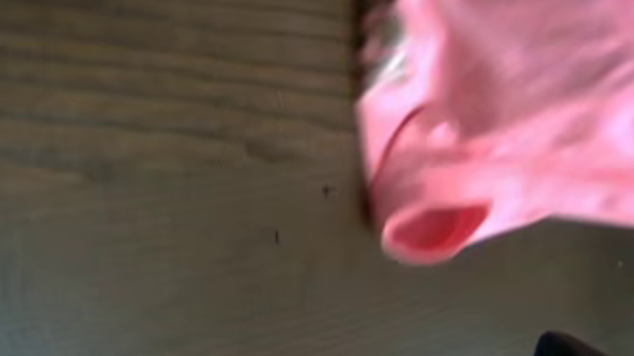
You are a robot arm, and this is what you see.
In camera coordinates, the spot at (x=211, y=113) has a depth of twenty-eight centimetres.
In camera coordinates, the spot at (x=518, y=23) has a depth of thirty-four centimetres.
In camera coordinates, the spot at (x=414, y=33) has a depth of thirty-four centimetres.
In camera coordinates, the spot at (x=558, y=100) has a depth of thirty-five centimetres.
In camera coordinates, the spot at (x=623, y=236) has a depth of fifty-four centimetres.
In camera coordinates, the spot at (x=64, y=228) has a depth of twenty-four centimetres.
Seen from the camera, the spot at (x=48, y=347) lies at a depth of twenty-three centimetres.
